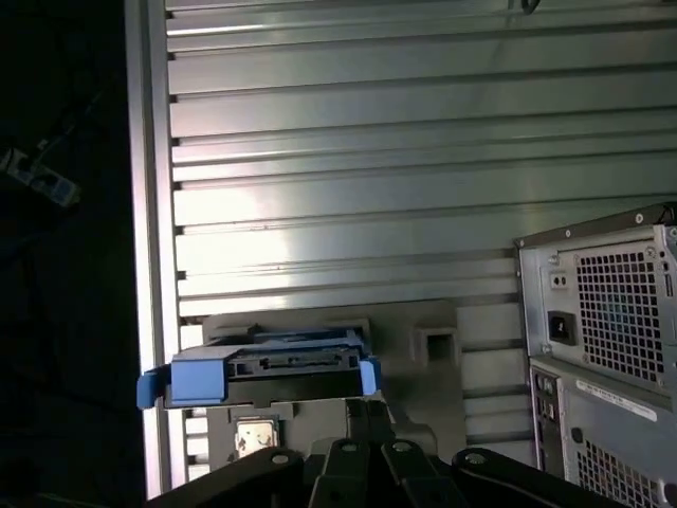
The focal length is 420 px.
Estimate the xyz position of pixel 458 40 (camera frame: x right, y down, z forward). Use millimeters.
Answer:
(109, -199, 377)

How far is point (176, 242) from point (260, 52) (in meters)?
0.187

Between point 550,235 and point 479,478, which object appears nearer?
point 479,478

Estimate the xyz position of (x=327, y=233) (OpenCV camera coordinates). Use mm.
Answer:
(-10, -23, 367)

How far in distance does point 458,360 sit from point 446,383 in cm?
4.6

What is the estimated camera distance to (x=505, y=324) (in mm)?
364

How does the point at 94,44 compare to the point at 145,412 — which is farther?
the point at 94,44

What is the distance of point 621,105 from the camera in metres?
0.375

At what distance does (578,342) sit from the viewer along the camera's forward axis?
30.2cm

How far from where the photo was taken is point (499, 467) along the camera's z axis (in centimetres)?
10.2

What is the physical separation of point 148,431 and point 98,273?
0.979m

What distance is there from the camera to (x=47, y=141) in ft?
3.926

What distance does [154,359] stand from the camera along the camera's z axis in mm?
361

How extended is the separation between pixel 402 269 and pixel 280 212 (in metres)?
0.118

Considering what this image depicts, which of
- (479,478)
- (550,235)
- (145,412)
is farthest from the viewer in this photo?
(145,412)

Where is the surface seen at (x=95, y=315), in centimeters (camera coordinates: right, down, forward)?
(-68.7, 15.9, 117.3)

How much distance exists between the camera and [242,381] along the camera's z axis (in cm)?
20.7

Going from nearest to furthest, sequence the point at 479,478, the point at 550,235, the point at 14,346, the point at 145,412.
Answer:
the point at 479,478, the point at 550,235, the point at 145,412, the point at 14,346

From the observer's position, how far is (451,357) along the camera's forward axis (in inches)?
13.10

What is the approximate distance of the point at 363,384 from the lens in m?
0.199

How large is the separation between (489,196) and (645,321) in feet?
0.551

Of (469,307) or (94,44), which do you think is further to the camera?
(94,44)

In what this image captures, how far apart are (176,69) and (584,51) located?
1.217 feet
